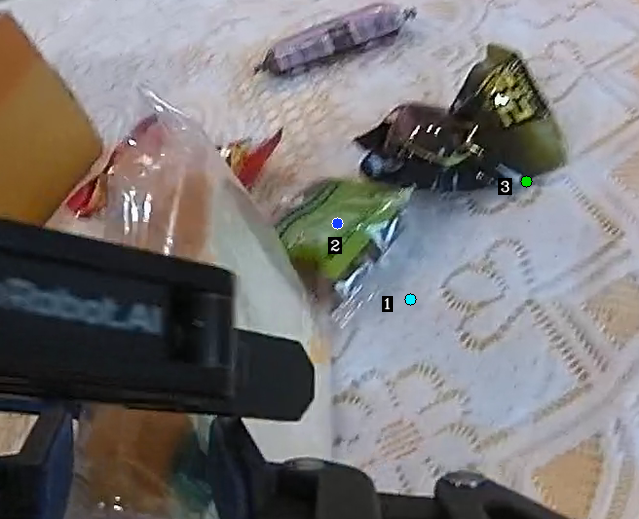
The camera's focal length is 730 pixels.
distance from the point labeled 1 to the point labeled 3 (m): 0.08
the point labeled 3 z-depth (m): 0.31
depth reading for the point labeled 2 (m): 0.30
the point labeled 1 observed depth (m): 0.29
